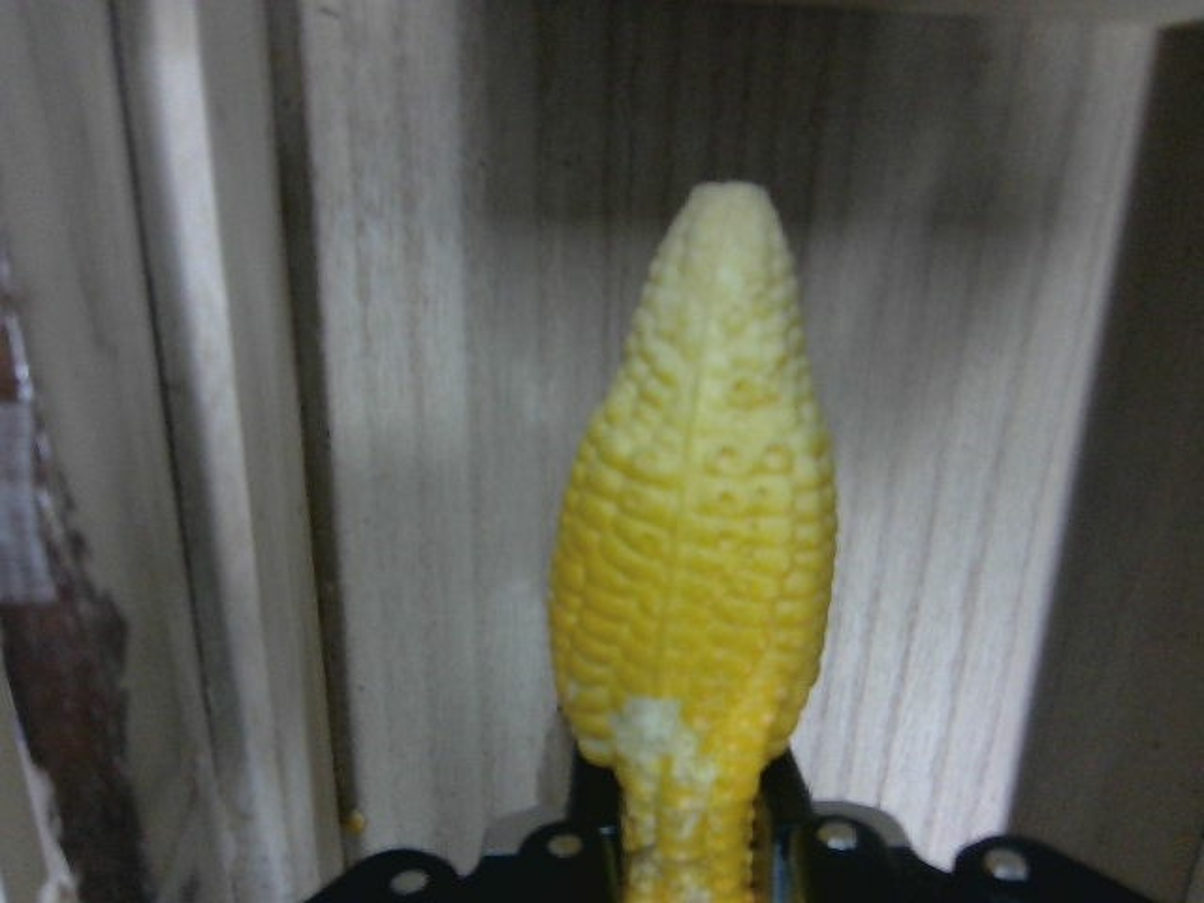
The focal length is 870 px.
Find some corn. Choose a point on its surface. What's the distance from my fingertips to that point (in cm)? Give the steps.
Where the fingertips would meet: pixel (674, 767), depth ≈ 16.0 cm
Corn: pixel (697, 544), depth ≈ 11.4 cm
Forward = object depth − fingertip depth = 11.4 − 16.0 = -4.6 cm
Right of the fingertips ≈ -0.1 cm
Down from the fingertips ≈ -4.6 cm
Straight-line distance = √(forward² + right² + down²) = √((-4.6)² + (-0.1)² + (-4.6)²) = 6.5 cm
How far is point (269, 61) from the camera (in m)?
0.134
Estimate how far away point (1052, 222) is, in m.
0.158
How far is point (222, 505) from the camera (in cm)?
11.7
